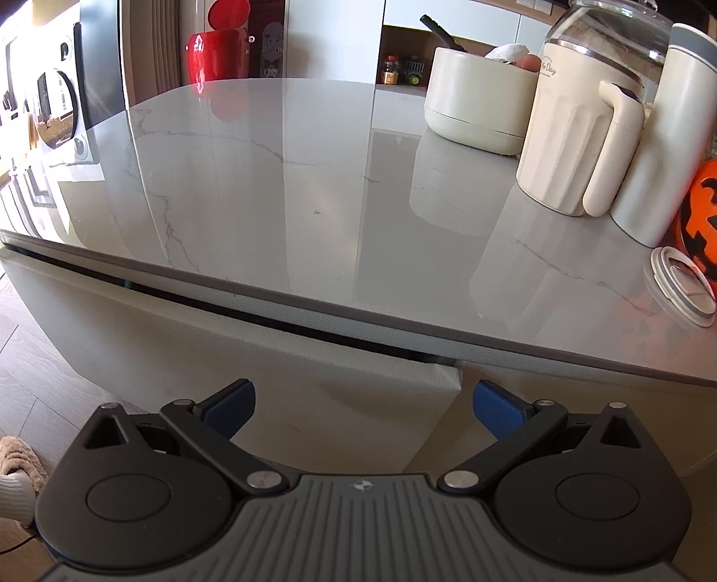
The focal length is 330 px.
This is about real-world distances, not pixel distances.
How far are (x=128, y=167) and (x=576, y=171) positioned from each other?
0.399 m

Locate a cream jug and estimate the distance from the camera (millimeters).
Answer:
[578, 148], 203 millimeters

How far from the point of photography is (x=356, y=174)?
244 mm

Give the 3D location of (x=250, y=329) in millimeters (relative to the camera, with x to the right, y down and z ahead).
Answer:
(-57, 14, 161)

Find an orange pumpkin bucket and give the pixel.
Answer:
[701,210]

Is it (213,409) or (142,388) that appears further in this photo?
(142,388)

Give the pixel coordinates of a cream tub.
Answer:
(474,107)

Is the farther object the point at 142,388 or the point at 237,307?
the point at 142,388

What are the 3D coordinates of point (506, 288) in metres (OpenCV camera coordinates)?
(0.079, -0.007, 0.170)

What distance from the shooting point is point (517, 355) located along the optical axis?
14.7cm

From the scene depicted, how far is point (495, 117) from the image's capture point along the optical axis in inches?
11.30

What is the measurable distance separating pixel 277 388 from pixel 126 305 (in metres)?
0.107

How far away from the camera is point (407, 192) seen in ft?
0.756

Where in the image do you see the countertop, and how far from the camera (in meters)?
(313, 178), 0.234 meters

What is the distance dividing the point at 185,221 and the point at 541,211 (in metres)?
0.266

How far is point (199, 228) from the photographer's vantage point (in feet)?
0.597

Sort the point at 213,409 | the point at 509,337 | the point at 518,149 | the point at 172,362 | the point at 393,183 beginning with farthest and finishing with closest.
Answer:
the point at 518,149, the point at 393,183, the point at 172,362, the point at 509,337, the point at 213,409

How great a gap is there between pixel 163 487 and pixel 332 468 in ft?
0.661

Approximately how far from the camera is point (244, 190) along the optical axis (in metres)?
0.215

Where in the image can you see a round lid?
[683,278]

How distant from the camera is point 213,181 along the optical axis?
223mm

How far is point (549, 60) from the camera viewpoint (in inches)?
7.50

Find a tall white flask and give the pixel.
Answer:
(667, 134)
